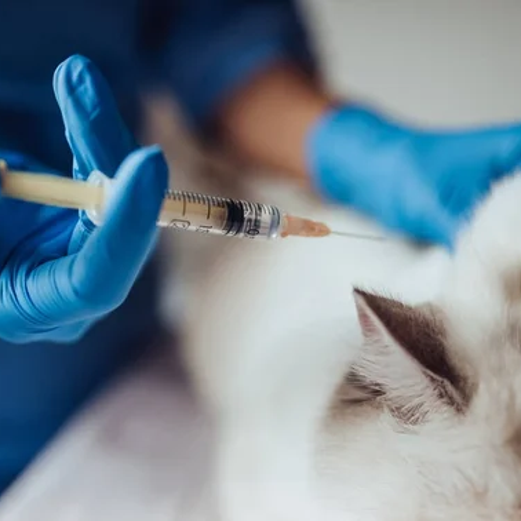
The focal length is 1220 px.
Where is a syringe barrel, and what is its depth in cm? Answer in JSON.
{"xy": [204, 214], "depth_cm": 44.4}
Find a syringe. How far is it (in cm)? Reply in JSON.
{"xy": [171, 207], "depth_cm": 42.9}
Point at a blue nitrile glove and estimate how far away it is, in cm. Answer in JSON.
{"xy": [18, 236], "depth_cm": 44.5}
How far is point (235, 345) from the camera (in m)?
0.582
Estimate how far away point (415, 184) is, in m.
0.563
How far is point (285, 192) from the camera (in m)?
0.643
